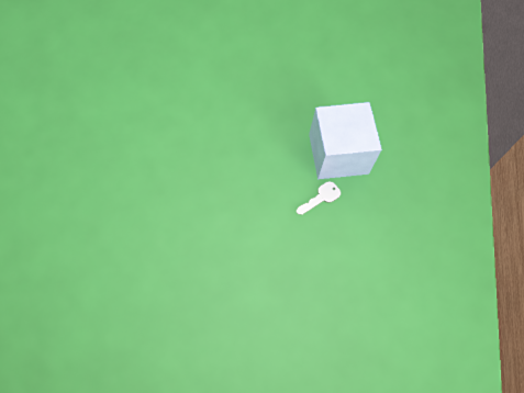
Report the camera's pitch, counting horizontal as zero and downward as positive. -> 66°
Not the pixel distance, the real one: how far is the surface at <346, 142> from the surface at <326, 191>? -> 0.064 m
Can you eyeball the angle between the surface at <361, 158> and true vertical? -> 0°
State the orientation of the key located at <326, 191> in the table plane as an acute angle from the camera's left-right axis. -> 35°
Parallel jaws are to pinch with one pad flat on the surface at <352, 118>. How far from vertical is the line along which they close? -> 0°
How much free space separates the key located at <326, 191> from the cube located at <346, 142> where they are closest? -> 0.006 m
